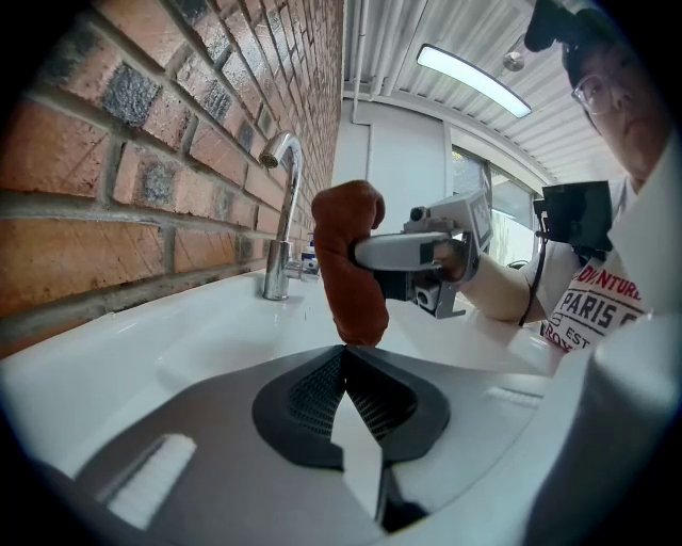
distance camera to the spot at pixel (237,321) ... 18.1 centimeters.
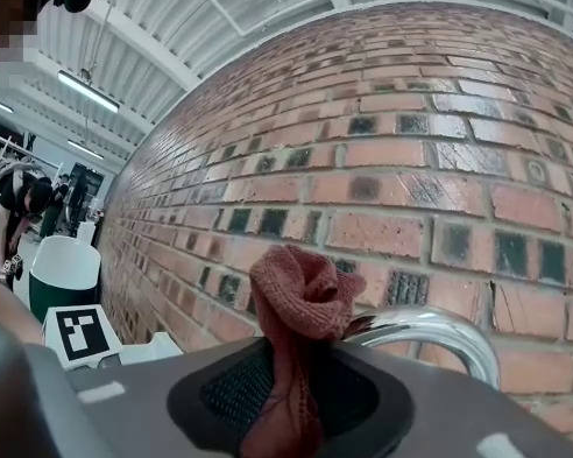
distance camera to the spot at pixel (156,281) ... 43.3 centimeters.
